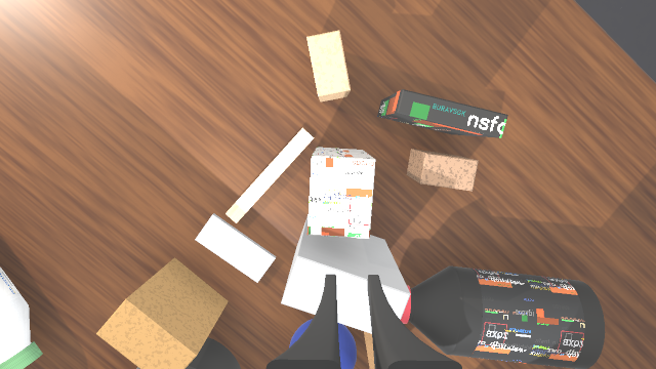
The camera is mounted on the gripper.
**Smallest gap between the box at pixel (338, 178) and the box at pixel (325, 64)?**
3.7 cm.

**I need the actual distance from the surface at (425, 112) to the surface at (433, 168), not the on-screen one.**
6.7 cm.

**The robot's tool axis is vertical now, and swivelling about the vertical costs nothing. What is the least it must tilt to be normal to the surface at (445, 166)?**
0°.

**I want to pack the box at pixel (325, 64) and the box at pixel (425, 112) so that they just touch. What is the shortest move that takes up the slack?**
2.8 cm.

